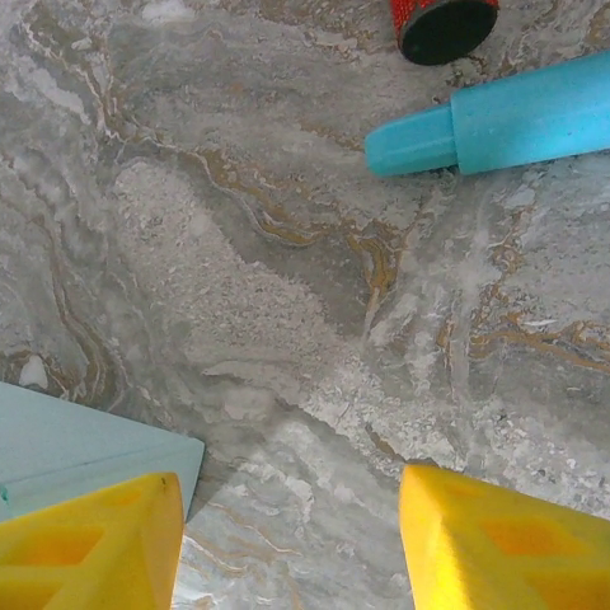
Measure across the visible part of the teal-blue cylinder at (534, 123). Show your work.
Real span ≈ 3.1 cm
Edges: (522, 74), (544, 160)
Apparent span = √((544 − 522)² + (160 − 74)²) = 89 px
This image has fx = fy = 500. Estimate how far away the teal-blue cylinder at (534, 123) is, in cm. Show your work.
Depth = focal length × real span ÷ apparent span = 500 × 3.1 ÷ 89 = 17.4 cm
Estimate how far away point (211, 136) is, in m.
0.258
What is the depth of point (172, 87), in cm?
27.4
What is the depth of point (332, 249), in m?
0.222
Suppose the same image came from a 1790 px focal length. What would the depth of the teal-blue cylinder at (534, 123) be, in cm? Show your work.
Depth = focal length × real span ÷ apparent span = 1790 × 3.1 ÷ 89 = 62.3 cm
